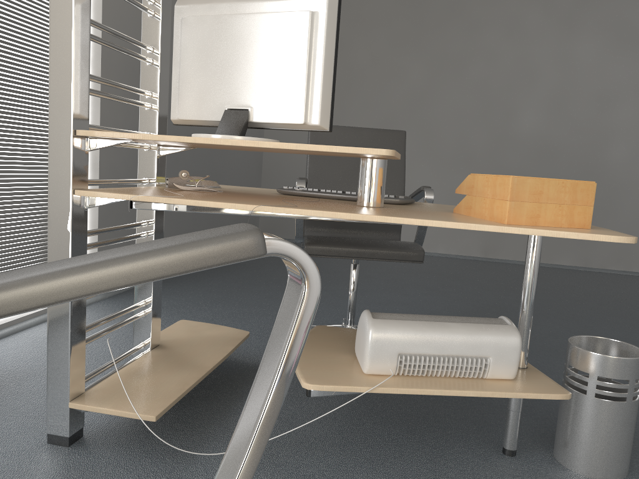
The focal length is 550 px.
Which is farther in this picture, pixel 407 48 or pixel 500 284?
pixel 407 48

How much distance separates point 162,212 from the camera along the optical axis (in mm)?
1995

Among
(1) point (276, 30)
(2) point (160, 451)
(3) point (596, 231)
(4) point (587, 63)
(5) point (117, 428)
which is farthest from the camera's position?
(4) point (587, 63)

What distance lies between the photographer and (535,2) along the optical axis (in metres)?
5.37

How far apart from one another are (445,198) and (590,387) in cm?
428

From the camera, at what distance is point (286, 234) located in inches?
241

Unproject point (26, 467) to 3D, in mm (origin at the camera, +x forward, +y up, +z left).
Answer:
(1456, -600, 771)

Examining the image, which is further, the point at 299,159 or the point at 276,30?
the point at 299,159

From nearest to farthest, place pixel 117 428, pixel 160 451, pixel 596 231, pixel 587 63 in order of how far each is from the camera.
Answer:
pixel 596 231 → pixel 160 451 → pixel 117 428 → pixel 587 63

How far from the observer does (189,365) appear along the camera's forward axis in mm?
1879

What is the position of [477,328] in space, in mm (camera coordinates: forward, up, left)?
(1523, -245, -434)

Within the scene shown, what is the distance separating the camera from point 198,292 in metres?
3.50

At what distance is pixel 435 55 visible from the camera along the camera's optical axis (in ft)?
18.4

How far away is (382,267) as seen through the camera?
4864 mm

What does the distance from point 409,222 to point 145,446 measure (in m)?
1.00

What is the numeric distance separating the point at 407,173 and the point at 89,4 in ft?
15.0

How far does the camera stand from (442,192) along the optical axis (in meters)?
5.74

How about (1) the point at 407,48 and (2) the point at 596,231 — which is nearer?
(2) the point at 596,231

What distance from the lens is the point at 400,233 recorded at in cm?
271

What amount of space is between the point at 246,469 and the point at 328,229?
227 cm

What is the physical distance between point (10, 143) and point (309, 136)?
1364mm

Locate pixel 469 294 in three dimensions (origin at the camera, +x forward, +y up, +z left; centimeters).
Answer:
(402, -40, -109)

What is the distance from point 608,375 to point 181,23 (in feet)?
5.18
